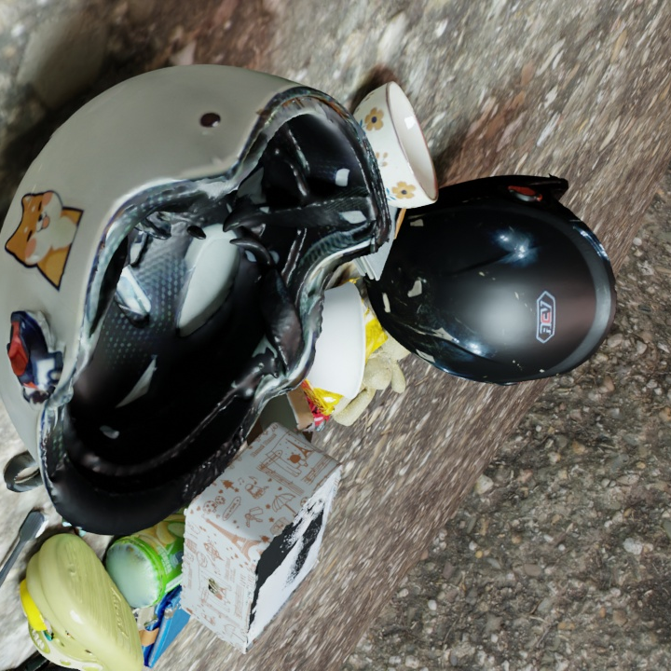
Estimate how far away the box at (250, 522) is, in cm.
81.4
